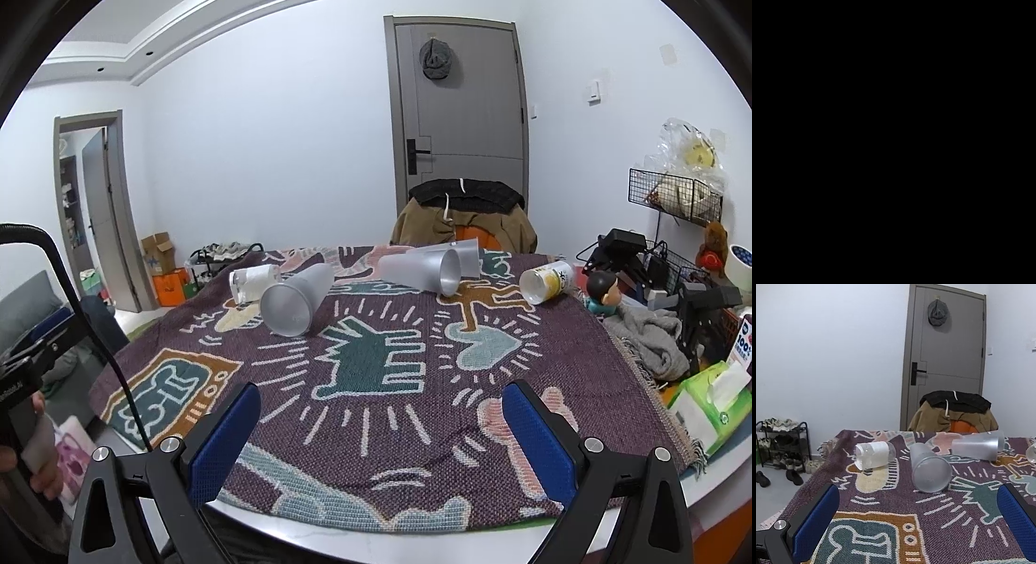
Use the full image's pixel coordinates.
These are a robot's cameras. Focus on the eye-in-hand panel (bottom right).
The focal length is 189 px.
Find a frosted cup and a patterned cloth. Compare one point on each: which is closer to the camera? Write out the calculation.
Frosted cup: at (930, 468), depth ≈ 39.3 cm
Patterned cloth: at (946, 523), depth ≈ 31.0 cm
Comparison: 31.0 < 39.3
Closer to the camera: patterned cloth
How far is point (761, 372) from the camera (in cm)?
153.8
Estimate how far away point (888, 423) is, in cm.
198.4
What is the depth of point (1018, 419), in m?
1.405
